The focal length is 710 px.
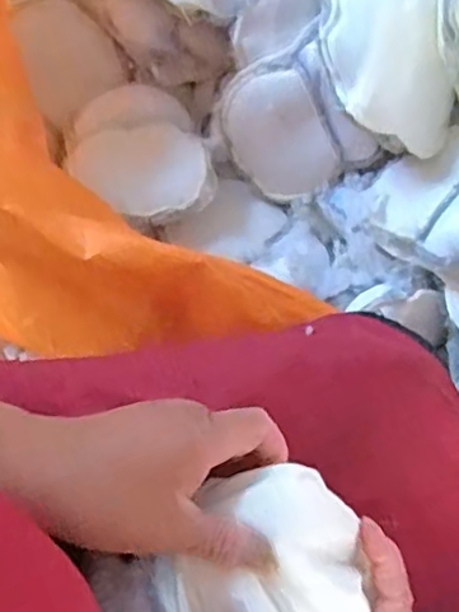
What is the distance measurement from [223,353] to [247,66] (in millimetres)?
330

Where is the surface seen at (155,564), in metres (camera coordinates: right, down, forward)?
(-0.036, 0.125, 0.337)

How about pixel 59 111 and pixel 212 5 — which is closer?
pixel 212 5

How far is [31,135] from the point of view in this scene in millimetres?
615

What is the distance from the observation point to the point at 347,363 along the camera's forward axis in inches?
18.95

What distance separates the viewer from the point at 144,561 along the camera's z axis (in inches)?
13.31

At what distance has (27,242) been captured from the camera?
586mm

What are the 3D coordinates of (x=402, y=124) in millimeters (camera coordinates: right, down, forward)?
(153, -159, 634)

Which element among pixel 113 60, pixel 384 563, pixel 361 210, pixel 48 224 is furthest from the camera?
pixel 113 60

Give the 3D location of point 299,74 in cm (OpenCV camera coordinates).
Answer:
(6.7, -21.5, 68.7)

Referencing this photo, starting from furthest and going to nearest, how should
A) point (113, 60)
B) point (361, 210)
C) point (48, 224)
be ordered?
1. point (113, 60)
2. point (361, 210)
3. point (48, 224)

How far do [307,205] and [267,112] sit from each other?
101 millimetres

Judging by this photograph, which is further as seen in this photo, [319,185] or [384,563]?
[319,185]

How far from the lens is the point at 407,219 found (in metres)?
0.66

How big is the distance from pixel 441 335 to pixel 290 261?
16.9cm

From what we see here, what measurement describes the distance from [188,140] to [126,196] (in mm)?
90

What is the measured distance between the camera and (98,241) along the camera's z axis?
1.945 ft

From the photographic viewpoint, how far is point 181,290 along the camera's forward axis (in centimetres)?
60.2

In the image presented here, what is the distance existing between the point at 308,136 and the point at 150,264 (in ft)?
0.74

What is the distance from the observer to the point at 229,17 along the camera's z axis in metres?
0.69

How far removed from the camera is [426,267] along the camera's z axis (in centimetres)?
65.3

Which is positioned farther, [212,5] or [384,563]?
[212,5]

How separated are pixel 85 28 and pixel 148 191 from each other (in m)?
0.20
